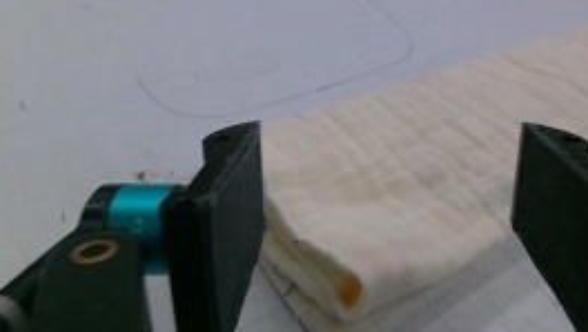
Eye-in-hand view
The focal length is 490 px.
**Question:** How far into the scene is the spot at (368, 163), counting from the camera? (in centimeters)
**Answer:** I'd estimate 16.4 cm.

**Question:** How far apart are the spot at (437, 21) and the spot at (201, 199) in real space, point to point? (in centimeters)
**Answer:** Approximately 24.5 cm.

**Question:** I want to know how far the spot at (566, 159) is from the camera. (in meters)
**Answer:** That's 0.081 m.

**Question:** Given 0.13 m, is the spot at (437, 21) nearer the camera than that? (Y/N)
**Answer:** N.

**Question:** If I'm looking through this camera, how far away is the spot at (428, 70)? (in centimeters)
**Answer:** It's about 24.2 cm away.

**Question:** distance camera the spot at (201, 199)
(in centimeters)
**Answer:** Maybe 7.2 cm.

